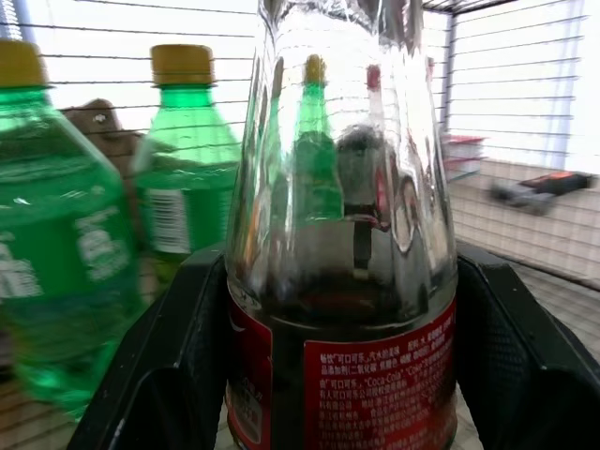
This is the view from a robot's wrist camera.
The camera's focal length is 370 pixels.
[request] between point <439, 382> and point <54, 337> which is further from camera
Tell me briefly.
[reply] Seen from the camera, of point <439, 382> and point <54, 337> the further one is point <54, 337>.
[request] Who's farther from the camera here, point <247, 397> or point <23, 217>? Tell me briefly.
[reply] Between point <23, 217> and point <247, 397>, the one that lies farther from the camera is point <23, 217>.
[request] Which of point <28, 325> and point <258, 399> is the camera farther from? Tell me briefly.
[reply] Comparing how far point <28, 325> and point <258, 399> are from the camera, the farther is point <28, 325>.
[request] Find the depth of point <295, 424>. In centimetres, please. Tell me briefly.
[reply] The distance from the camera to point <295, 424> is 6.3 cm.
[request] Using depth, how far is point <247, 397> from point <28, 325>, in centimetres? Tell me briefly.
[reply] The Euclidean distance from point <247, 397> to point <28, 325> measures 12.7 cm.
